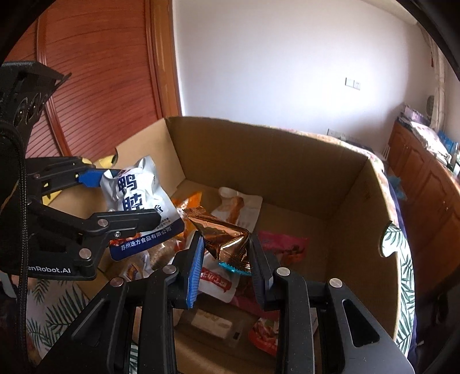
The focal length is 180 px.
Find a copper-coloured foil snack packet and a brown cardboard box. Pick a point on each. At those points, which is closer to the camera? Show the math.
Copper-coloured foil snack packet: pixel (226, 240), depth: about 11.0 cm
Brown cardboard box: pixel (320, 190), depth: about 21.8 cm
Comparison: 11.0 < 21.8
Closer to the camera: copper-coloured foil snack packet
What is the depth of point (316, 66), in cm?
119.7
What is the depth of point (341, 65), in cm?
106.8
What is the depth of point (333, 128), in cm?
153.3
